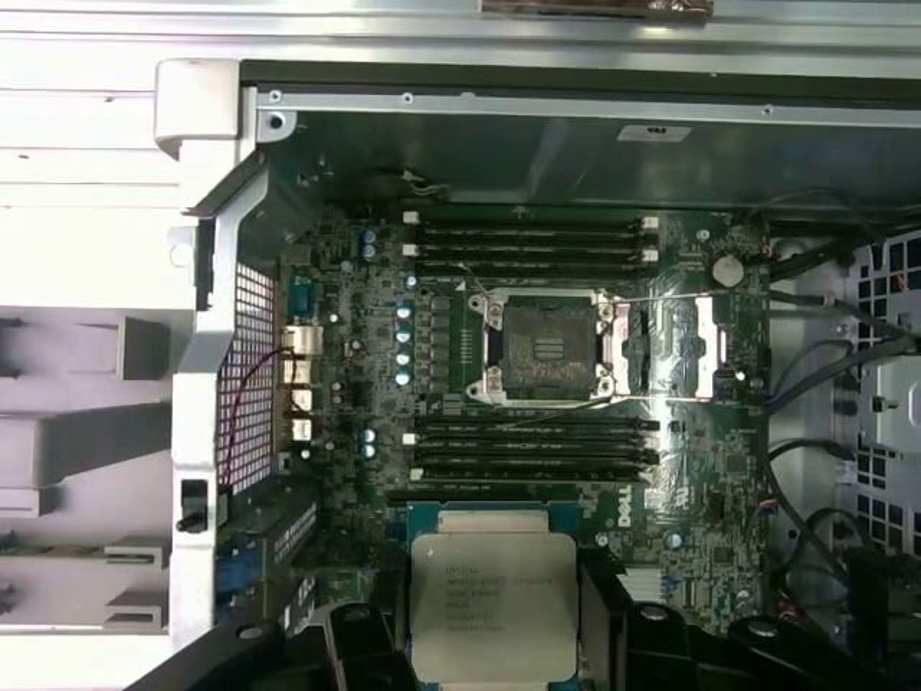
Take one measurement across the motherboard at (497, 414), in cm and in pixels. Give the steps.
Real size ≈ 29.8 cm
Edge pixels: (284, 409), (765, 422)
Size in the image = √((765 − 284)² + (422 − 409)²) = 481 px
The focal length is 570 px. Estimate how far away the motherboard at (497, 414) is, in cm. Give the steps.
Depth = focal length × real size ÷ size in the image = 570 × 29.8 ÷ 481 = 35.3 cm
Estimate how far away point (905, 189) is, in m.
0.311
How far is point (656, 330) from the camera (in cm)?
36.5
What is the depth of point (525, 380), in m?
0.360
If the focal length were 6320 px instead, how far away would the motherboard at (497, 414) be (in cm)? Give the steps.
Depth = focal length × real size ÷ size in the image = 6320 × 29.8 ÷ 481 = 391.6 cm
